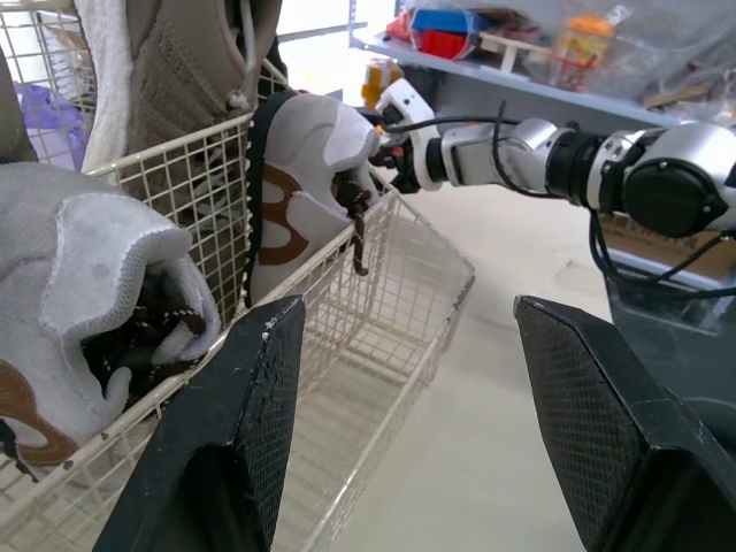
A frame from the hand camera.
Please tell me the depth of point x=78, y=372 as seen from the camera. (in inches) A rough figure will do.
5 in.
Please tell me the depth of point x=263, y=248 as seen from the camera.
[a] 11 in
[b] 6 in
[a]
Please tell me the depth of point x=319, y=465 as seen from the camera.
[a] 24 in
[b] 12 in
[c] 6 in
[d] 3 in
[b]
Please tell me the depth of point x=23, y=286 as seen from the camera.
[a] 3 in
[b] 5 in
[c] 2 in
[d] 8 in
[b]
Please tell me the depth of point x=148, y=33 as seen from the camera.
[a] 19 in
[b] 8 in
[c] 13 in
[b]
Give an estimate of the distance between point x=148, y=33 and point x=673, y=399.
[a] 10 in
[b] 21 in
[a]
